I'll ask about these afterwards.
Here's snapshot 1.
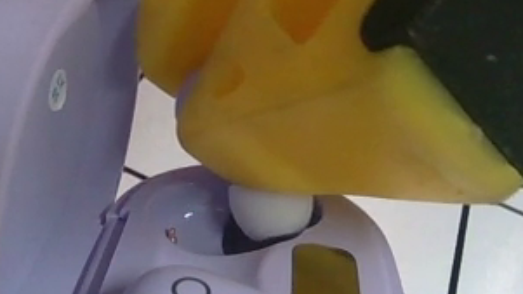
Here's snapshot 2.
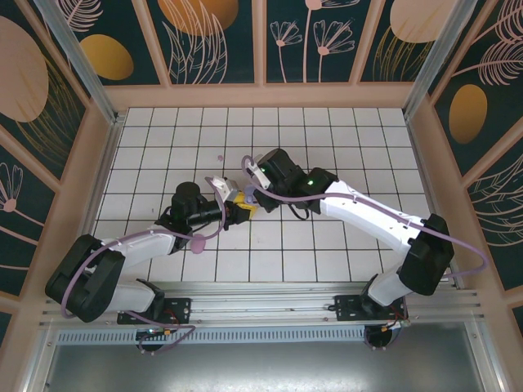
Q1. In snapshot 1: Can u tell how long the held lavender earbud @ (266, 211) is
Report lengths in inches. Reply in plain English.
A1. around 0.4 inches

